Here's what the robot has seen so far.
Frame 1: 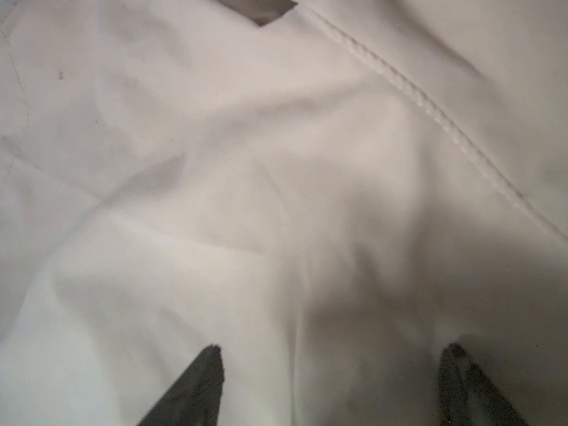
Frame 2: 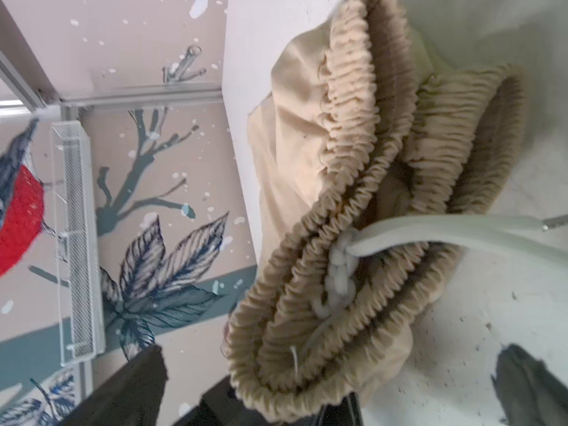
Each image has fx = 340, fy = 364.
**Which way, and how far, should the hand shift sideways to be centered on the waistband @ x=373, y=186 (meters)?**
It's 0.015 meters right.

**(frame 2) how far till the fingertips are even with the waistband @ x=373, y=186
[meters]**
About 0.038 meters.

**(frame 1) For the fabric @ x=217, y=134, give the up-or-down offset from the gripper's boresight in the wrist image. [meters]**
Roughly 0.040 meters up.

